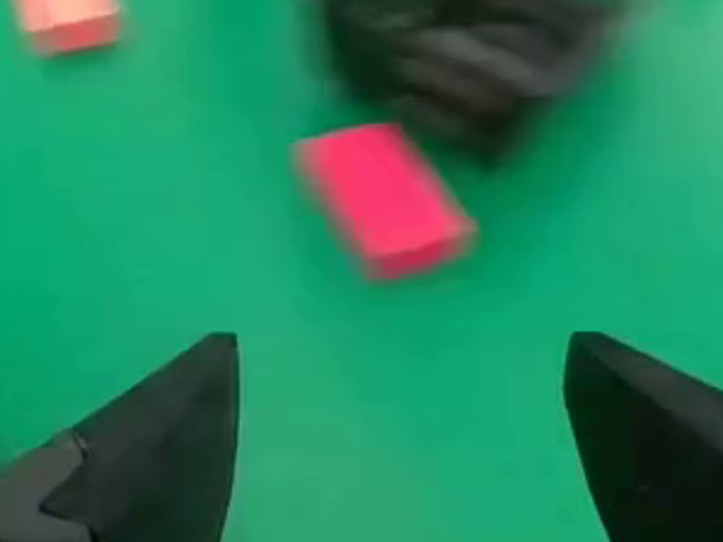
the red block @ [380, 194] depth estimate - 27.3cm
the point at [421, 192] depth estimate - 27.3cm
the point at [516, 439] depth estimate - 23.4cm
